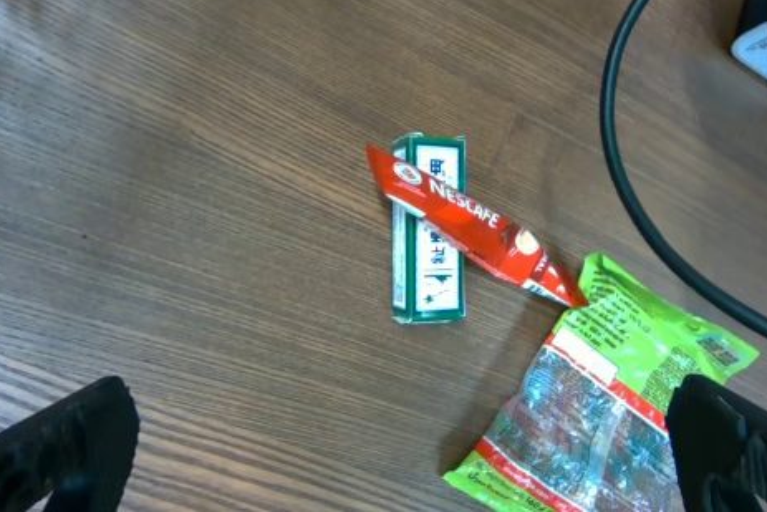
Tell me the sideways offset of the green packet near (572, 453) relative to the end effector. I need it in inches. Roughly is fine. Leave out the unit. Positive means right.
+4
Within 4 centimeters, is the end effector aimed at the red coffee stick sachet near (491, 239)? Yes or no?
No.
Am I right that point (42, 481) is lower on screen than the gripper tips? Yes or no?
Yes.
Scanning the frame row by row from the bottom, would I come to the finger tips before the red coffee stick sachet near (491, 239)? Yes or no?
Yes.
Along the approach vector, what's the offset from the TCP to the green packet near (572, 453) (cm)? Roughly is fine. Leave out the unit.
15
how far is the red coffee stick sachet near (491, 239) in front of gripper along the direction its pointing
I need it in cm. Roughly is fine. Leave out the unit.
18
